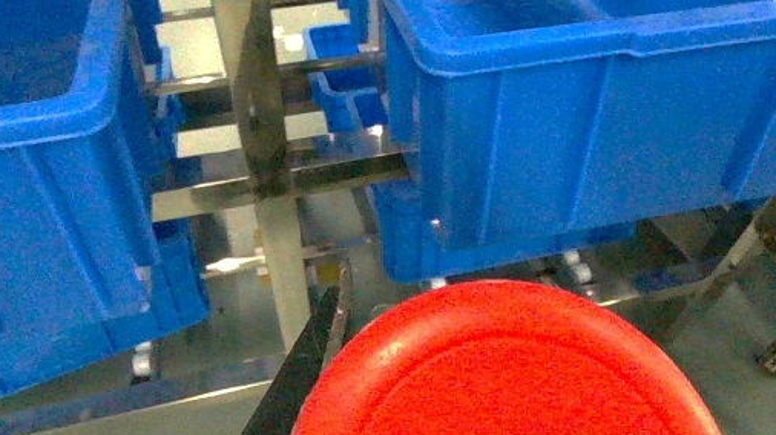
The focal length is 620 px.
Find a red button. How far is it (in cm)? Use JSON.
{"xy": [519, 414], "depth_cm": 6.1}
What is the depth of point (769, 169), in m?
0.458
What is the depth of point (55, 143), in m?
0.302
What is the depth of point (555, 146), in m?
0.391
